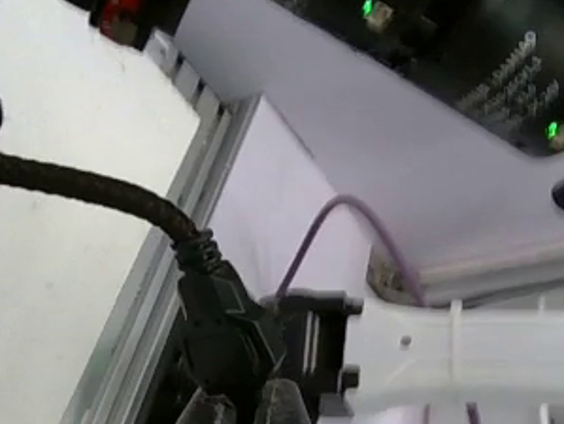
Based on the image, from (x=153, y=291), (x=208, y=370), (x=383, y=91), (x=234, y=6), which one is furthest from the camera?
(x=383, y=91)

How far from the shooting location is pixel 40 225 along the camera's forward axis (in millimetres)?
476

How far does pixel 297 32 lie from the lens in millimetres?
655

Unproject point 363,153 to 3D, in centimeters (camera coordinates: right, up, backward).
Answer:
(8.1, 5.6, -75.0)

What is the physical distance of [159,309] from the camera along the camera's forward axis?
21.38 inches

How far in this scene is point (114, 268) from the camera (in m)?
0.52

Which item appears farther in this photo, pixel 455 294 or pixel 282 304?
pixel 455 294

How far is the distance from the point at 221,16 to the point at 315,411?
353mm

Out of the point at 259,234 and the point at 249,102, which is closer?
the point at 259,234

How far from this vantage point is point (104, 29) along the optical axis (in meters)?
0.20

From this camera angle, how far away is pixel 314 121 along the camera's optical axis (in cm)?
73.3

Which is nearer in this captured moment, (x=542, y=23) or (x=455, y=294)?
(x=542, y=23)

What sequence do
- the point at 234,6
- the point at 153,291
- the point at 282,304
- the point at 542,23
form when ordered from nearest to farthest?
the point at 542,23, the point at 282,304, the point at 153,291, the point at 234,6

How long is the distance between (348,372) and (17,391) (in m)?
0.20

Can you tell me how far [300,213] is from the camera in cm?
73.5

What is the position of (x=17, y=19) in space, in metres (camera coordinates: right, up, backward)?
(-0.174, 0.125, -0.505)

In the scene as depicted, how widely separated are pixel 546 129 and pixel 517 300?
24.68 inches

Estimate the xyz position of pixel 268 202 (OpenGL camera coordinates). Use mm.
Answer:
(-12, 7, -694)

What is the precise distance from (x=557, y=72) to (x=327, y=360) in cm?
29.3

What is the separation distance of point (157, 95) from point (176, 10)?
1.387 ft

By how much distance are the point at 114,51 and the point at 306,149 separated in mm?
251

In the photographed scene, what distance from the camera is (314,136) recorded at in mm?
749

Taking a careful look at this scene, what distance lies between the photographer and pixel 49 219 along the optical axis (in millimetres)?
483
